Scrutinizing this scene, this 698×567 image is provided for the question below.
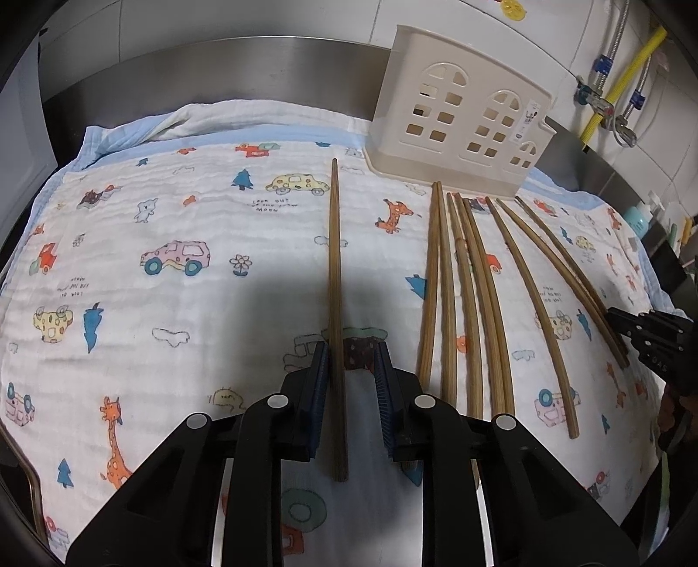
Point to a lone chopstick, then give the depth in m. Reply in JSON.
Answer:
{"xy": [335, 271], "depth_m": 0.159}

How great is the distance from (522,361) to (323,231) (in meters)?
0.161

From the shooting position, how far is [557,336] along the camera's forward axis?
165 millimetres

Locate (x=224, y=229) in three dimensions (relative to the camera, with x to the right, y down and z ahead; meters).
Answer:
(-0.084, -0.035, 0.162)

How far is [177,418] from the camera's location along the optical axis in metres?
0.092

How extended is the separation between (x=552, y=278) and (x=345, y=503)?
24.8 cm

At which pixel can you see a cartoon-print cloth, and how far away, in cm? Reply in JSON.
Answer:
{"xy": [175, 210], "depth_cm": 16.4}

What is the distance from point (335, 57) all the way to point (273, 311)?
0.911 ft

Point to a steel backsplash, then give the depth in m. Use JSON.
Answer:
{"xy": [218, 74], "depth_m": 0.207}

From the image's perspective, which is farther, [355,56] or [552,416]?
[355,56]

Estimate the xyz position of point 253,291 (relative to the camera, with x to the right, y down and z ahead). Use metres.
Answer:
(-0.054, 0.005, 0.141)

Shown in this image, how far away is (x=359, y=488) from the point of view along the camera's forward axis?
9.2cm

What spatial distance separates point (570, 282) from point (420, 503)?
0.245 m

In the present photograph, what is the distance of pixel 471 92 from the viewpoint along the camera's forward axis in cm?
16.3

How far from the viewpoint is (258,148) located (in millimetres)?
230

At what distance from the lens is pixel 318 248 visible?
0.549 ft

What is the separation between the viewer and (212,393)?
104 millimetres

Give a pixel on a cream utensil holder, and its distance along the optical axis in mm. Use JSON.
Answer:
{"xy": [458, 131], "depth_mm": 197}

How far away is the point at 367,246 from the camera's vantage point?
0.177 m

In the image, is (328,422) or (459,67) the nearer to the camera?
(328,422)
